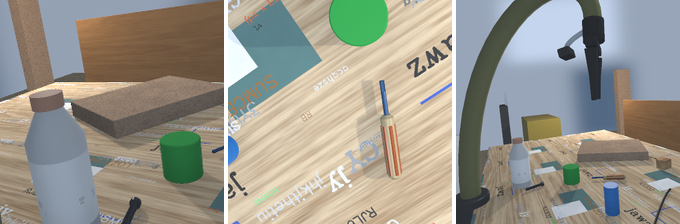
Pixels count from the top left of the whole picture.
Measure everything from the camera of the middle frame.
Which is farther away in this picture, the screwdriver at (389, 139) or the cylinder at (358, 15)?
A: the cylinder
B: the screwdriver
B
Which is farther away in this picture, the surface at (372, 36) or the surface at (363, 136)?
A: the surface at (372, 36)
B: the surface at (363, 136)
B
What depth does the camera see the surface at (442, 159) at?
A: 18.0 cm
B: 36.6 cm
B
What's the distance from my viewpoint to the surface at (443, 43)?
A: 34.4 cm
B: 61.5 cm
A
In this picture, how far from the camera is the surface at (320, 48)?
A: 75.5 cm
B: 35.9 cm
B
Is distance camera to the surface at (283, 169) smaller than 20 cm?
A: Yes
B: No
B
